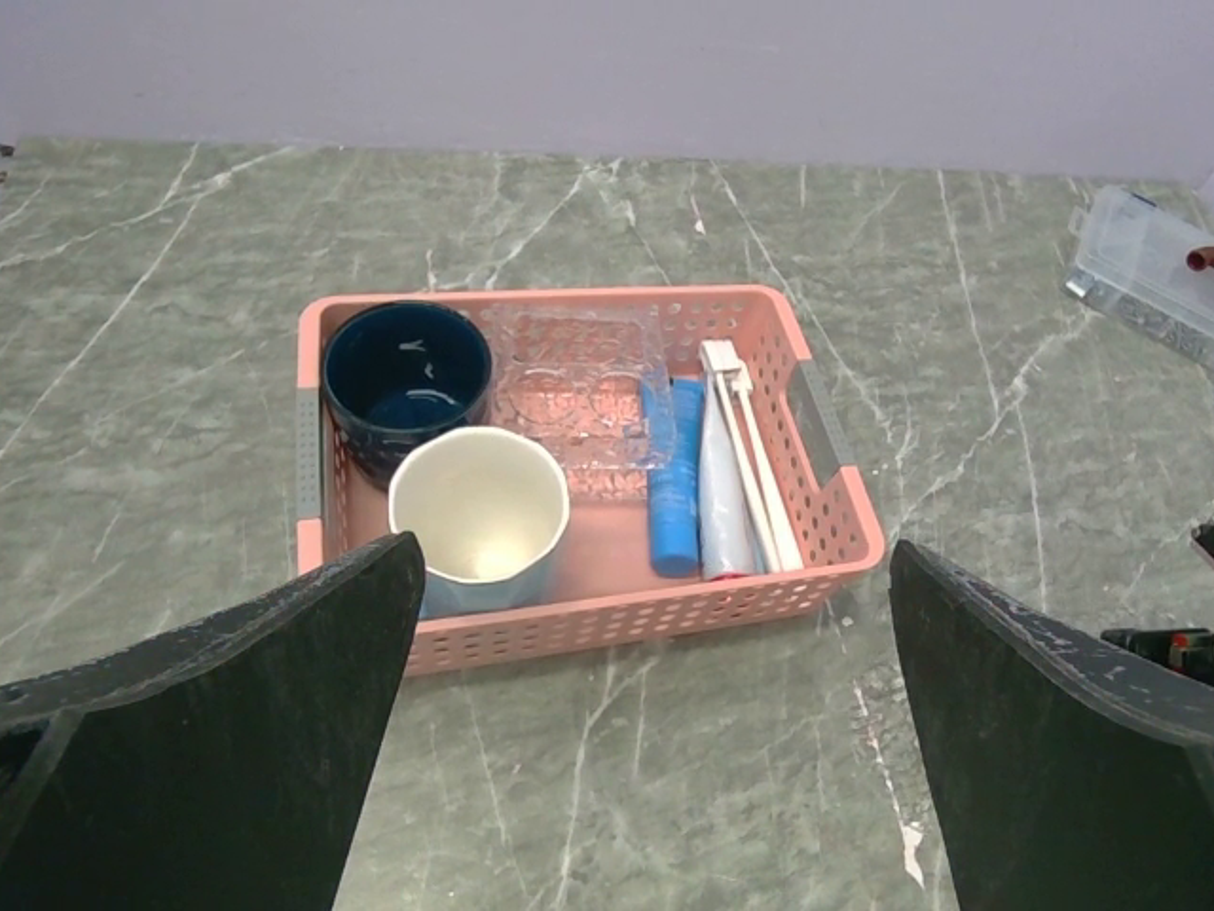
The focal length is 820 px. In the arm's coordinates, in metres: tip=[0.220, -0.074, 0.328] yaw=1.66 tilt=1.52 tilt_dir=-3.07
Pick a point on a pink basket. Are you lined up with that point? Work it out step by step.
Pink basket: at (634, 598)
Spot straight below the gripper: (525, 870)
Offset right in the picture ≈ 0.034 m
Offset up in the picture ≈ 0.107 m
Picture right, in the arm's axes = (cos(yaw), sin(yaw)) = (cos(1.66), sin(1.66)) = (-0.089, 0.996)
Picture up, in the arm's axes = (-sin(yaw), cos(yaw)) = (-0.996, -0.089)
Move = offset right × picture right + offset up × picture up = 0.034 × (-0.089, 0.996) + 0.107 × (-0.996, -0.089) = (-0.110, 0.024) m
Goal = tip + move = (0.220, -0.074) + (-0.110, 0.024) = (0.110, -0.050) m
Distance to move = √((-0.110)² + 0.024²) = 0.113 m
Lined up (within 0.02 m)? 0.113 ≥ 0.02, so no
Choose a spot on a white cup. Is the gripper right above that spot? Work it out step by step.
White cup: at (478, 509)
Spot straight below the gripper: (525, 870)
Offset right in the picture ≈ -0.046 m
Offset up in the picture ≈ 0.144 m
Picture right, in the arm's axes = (cos(yaw), sin(yaw)) = (cos(1.66), sin(1.66)) = (-0.089, 0.996)
Picture up, in the arm's axes = (-sin(yaw), cos(yaw)) = (-0.996, -0.089)
Move = offset right × picture right + offset up × picture up = -0.046 × (-0.089, 0.996) + 0.144 × (-0.996, -0.089) = (-0.139, -0.059) m
Goal = tip + move = (0.220, -0.074) + (-0.139, -0.059) = (0.081, -0.133) m
Distance to move = √((-0.139)² + (-0.059)²) = 0.151 m
Lined up (within 0.02 m)? 0.151 ≥ 0.02, so no
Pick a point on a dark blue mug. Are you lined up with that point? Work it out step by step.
Dark blue mug: at (406, 372)
Spot straight below the gripper: (525, 870)
Offset right in the picture ≈ -0.105 m
Offset up in the picture ≈ 0.253 m
Picture right, in the arm's axes = (cos(yaw), sin(yaw)) = (cos(1.66), sin(1.66)) = (-0.089, 0.996)
Picture up, in the arm's axes = (-sin(yaw), cos(yaw)) = (-0.996, -0.089)
Move = offset right × picture right + offset up × picture up = -0.105 × (-0.089, 0.996) + 0.253 × (-0.996, -0.089) = (-0.243, -0.127) m
Goal = tip + move = (0.220, -0.074) + (-0.243, -0.127) = (-0.023, -0.201) m
Distance to move = √((-0.243)² + (-0.127)²) = 0.274 m
Lined up (within 0.02 m)? 0.274 ≥ 0.02, so no
